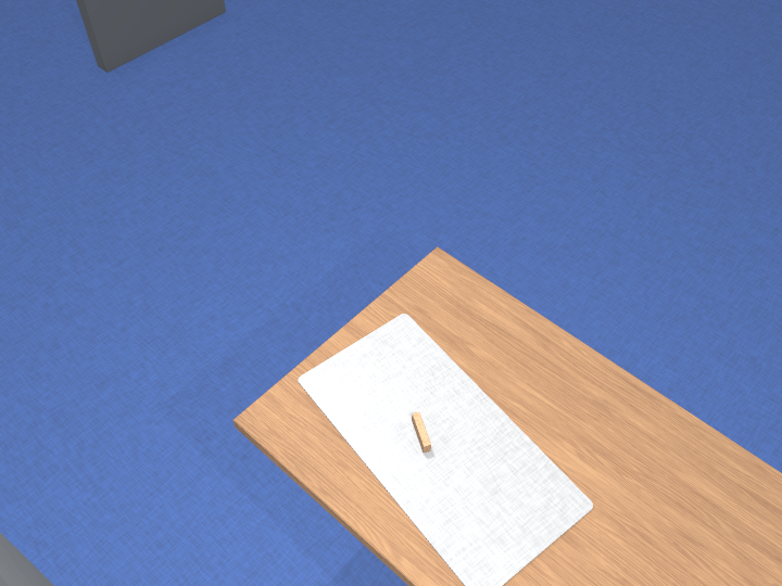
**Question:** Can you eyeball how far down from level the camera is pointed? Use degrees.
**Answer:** 51 deg

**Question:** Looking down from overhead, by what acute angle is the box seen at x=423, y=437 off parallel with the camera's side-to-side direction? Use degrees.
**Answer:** 74 deg

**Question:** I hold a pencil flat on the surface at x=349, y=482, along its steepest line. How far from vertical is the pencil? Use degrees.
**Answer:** 90 deg

